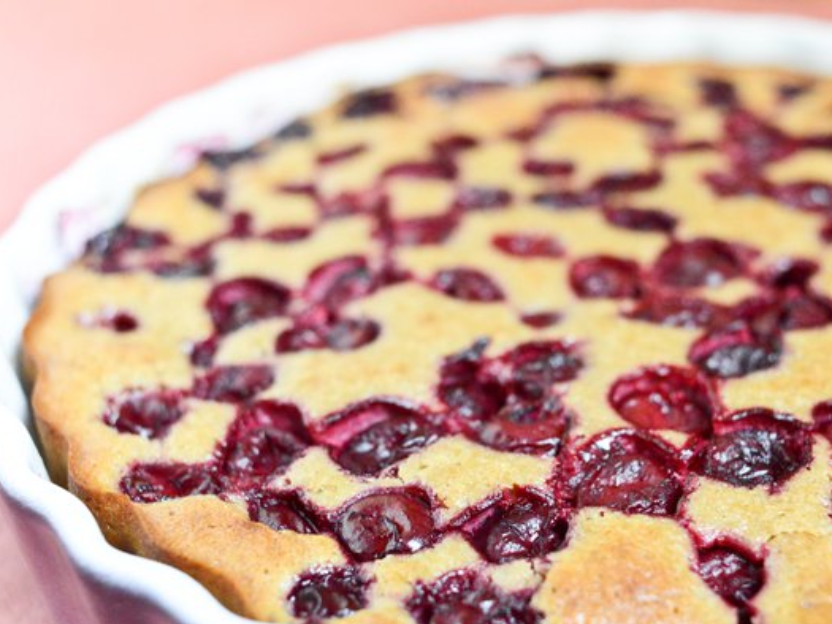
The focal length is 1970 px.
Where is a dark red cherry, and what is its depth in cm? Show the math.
Position in the image: (469, 608)
Endpoints: (406, 601), (542, 616)
Apparent span = √((542 − 406)² + (616 − 601)²) = 137 px
Actual span ≈ 2.2 cm
Depth = focal length × actual span ÷ apparent span = 1970 × 2.2 ÷ 137 = 31.6 cm
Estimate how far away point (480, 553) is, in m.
0.329
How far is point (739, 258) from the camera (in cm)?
41.1
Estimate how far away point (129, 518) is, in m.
0.336
